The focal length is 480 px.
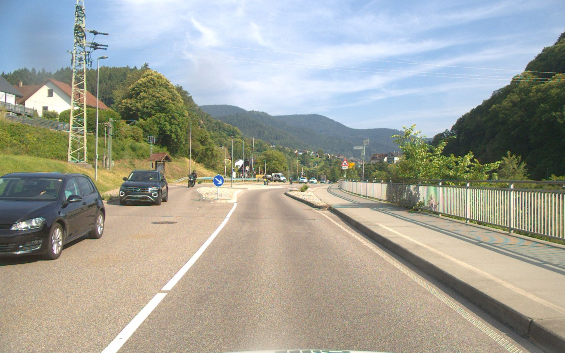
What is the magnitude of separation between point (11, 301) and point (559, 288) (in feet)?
21.3

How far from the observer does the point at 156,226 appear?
13.3m

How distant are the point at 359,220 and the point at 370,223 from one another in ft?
3.89

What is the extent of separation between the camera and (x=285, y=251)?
31.0 ft

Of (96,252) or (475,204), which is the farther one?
(475,204)

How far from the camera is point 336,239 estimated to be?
1153 centimetres

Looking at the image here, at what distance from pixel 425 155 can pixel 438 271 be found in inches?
543

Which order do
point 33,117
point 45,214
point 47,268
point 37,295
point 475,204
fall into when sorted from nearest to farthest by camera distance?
point 37,295 → point 47,268 → point 45,214 → point 475,204 → point 33,117

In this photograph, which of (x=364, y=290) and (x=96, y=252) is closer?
(x=364, y=290)

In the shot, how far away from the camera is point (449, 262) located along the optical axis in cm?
744

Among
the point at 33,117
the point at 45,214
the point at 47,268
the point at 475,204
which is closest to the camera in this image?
the point at 47,268

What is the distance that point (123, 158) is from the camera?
75.3 metres

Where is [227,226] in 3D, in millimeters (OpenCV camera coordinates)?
(-1715, 1471, 13760)

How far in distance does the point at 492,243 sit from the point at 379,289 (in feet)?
13.6

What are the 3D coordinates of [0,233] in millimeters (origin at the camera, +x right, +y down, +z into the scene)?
(-4788, 955, 7937)

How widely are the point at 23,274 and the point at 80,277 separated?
94 cm

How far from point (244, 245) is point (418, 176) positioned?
38.8 ft

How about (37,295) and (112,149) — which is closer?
(37,295)

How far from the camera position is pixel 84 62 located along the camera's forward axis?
1472 inches

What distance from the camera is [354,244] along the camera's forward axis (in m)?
10.7

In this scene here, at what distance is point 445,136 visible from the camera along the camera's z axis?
20162mm

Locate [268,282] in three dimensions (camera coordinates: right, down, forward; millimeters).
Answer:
(-270, 1477, 6754)

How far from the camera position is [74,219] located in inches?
356
